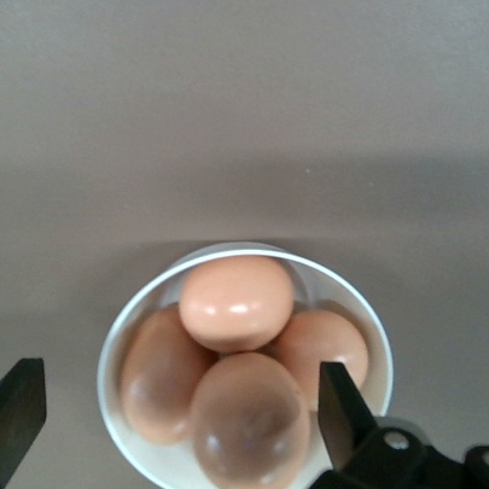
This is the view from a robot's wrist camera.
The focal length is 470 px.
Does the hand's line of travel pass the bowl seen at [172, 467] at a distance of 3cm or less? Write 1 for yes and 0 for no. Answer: 0
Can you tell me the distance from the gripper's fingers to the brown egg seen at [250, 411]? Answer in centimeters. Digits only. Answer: 2.6
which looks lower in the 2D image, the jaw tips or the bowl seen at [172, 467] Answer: the bowl seen at [172, 467]
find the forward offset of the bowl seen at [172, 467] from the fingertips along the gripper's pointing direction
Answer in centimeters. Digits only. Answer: 3.1
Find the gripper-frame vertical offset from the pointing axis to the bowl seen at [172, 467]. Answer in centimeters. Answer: 6.0 down
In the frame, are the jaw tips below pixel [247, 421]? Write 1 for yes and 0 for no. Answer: 0
